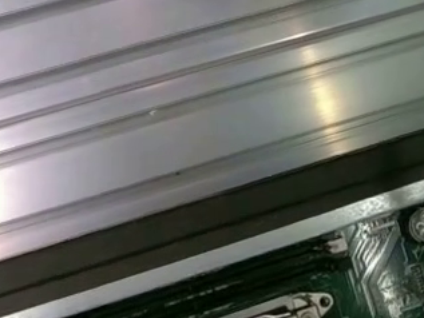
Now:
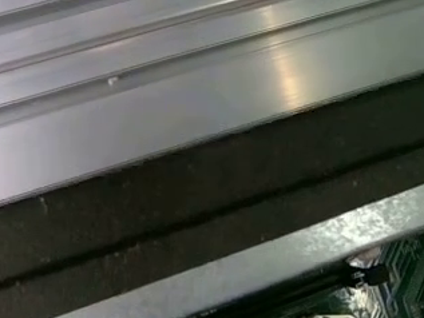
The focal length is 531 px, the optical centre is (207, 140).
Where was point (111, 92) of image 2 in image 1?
[153, 122]
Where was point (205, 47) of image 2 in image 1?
[223, 87]
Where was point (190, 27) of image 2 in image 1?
[212, 72]
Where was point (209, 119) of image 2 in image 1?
[226, 143]
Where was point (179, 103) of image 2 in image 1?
[203, 131]
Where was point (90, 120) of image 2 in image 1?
[136, 143]
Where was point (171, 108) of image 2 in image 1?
[197, 135]
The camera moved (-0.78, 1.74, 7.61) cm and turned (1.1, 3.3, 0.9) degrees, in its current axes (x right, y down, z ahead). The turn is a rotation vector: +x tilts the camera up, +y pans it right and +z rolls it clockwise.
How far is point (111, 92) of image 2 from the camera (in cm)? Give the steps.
Match in image 1: (153, 122)
Lens distortion: small
Corrected for the turn = (153, 122) rotated by (-1.1, -3.3, -0.9) degrees = (122, 133)
Shift in y = 133 - 92 = 41 px
Pixels from centre = 133 - 140 = -7 px
Depth = (focal length × move down - pixels from centre × move ahead) / shift = (531 × 1.74 - (-7) × 7.61) / 41 = (923.94 - (-53.27)) / 41 = 977.21 / 41 = 23.8 cm
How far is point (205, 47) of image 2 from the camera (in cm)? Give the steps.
Match in image 1: (223, 87)
Lens distortion: small
Corrected for the turn = (223, 87) rotated by (-1.1, -3.3, -0.9) degrees = (192, 97)
Shift in y = 97 - 47 = 50 px
Pixels from centre = 97 - 140 = -43 px
Depth = (focal length × move down - pixels from centre × move ahead) / shift = (531 × 1.74 - (-43) × 7.61) / 50 = (923.94 - (-327.23)) / 50 = 1251.17 / 50 = 25.0 cm
